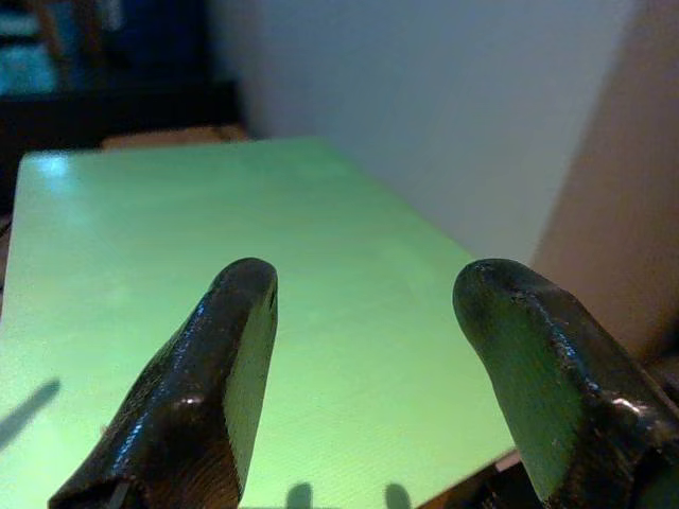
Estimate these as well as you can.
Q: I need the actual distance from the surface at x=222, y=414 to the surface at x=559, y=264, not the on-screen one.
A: 43.7 centimeters.
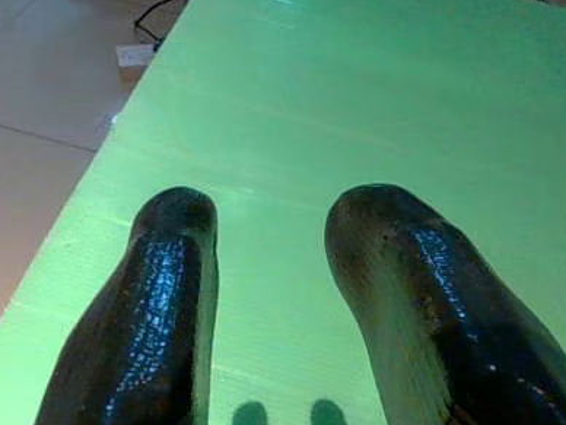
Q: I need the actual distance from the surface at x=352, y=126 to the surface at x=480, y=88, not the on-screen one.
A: 11.7 centimeters.
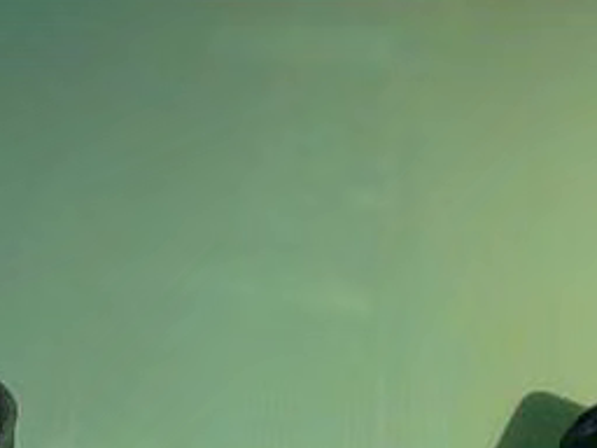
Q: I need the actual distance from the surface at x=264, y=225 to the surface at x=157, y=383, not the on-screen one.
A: 10.0 centimeters.
